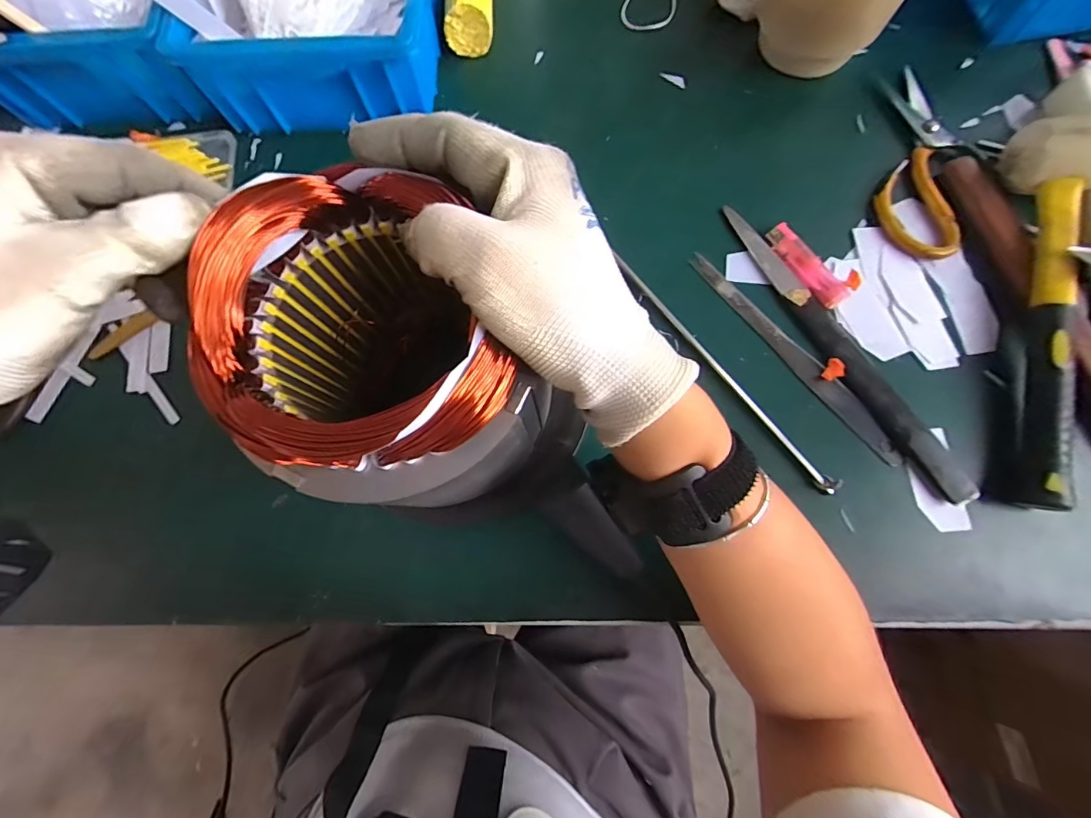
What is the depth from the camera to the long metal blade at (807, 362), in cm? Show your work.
Edge pixels: (694, 255), (901, 461)
Real size across the line of sight: about 22.1 cm
Apparent size = sqrt((901 - 694)^2 + (461 - 255)^2) = 292 px
Focal length: about 460 px
Depth = focal length * real size / apparent size = 460 * 22.1 / 292 = 34.8 cm
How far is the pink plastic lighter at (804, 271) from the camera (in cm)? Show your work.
Edge pixels: (769, 230), (842, 302)
Real size across the line of sight: about 7.8 cm
Apparent size = sqrt((842 - 769)^2 + (302 - 230)^2) = 103 px
Depth = focal length * real size / apparent size = 460 * 7.8 / 103 = 34.8 cm
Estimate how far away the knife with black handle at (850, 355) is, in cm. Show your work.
Edge pixels: (723, 209), (966, 504)
Real size across the line of sight: about 28.2 cm
Apparent size = sqrt((966 - 723)^2 + (504 - 209)^2) = 382 px
Depth = focal length * real size / apparent size = 460 * 28.2 / 382 = 34.0 cm
